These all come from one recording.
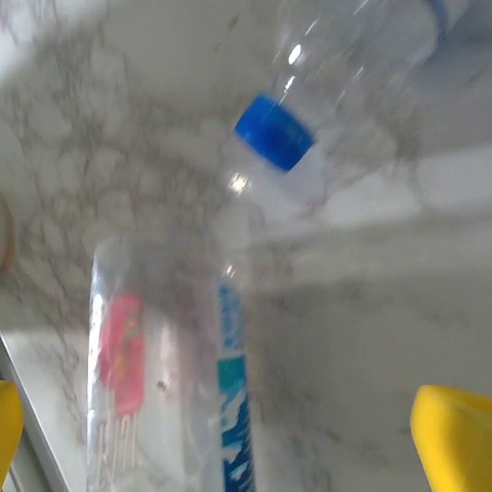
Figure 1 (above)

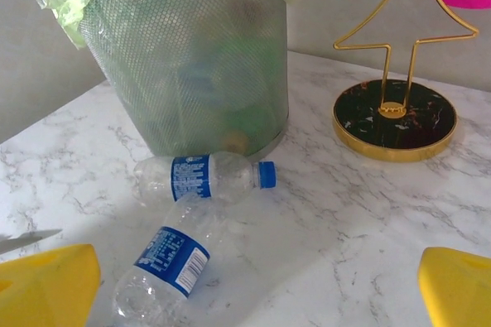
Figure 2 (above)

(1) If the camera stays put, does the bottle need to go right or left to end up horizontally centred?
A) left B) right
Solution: B)
